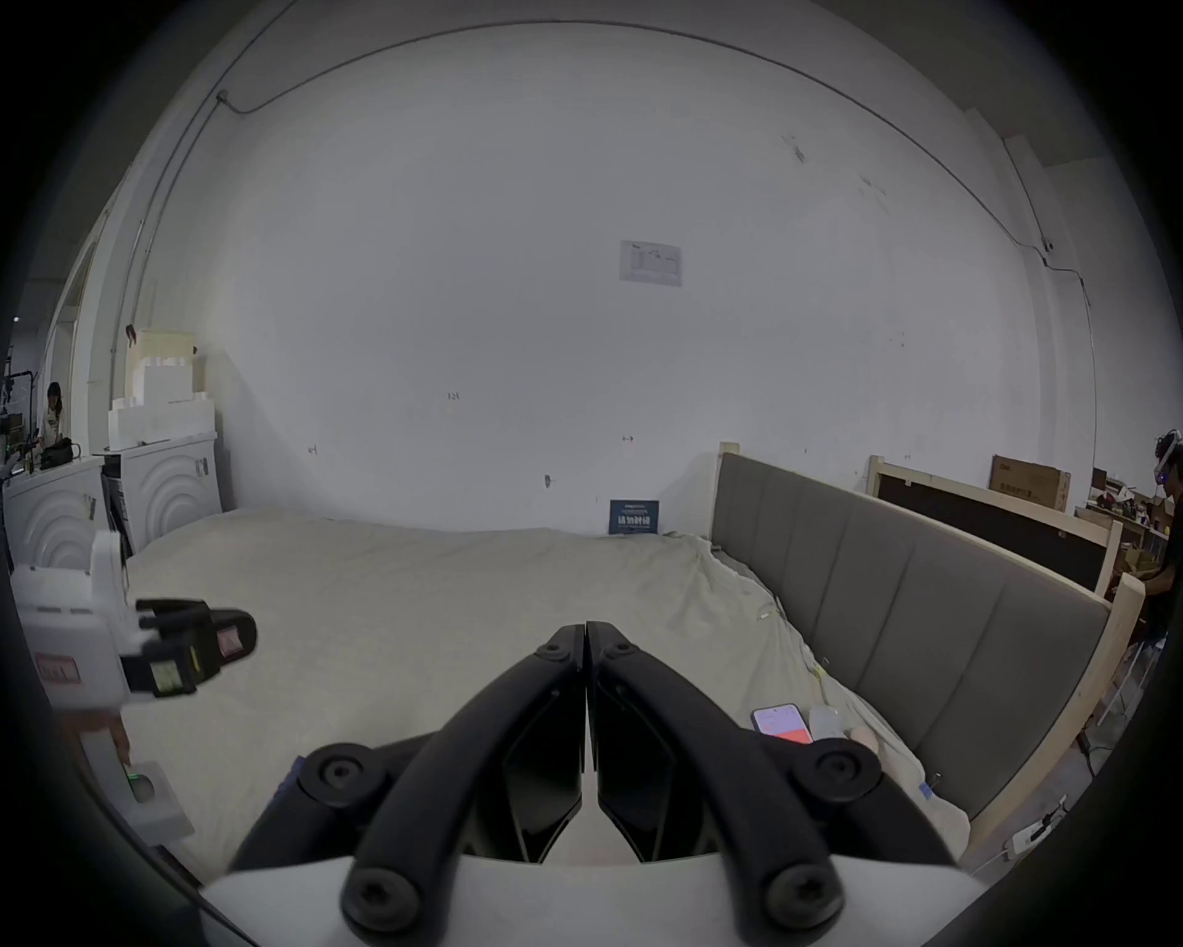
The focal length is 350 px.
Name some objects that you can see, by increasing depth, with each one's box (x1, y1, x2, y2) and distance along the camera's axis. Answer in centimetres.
smartphone: [752, 703, 812, 744], 37.8 cm
dark blue sign: [608, 499, 659, 535], 123.9 cm

